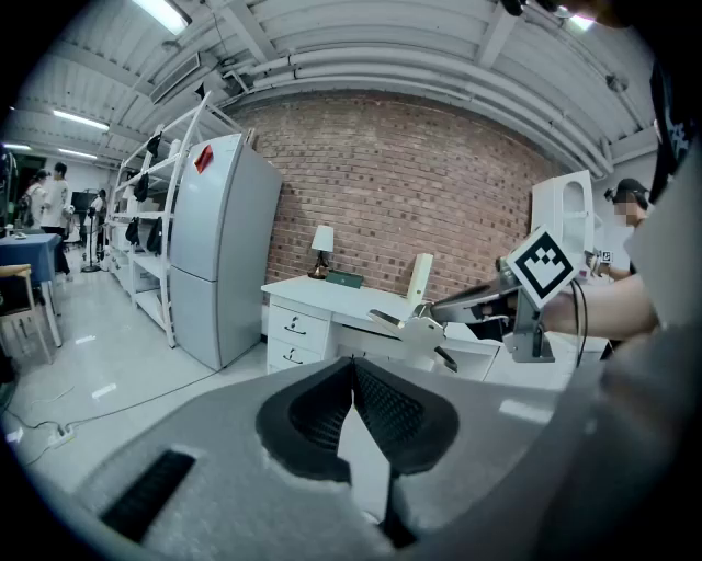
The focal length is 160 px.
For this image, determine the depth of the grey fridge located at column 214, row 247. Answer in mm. 746
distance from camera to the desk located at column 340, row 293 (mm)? 960
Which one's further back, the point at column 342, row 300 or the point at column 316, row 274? point at column 316, row 274
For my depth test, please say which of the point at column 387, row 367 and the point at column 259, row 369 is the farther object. point at column 259, row 369
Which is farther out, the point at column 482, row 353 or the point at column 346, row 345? point at column 346, row 345
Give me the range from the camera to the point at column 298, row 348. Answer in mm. 801
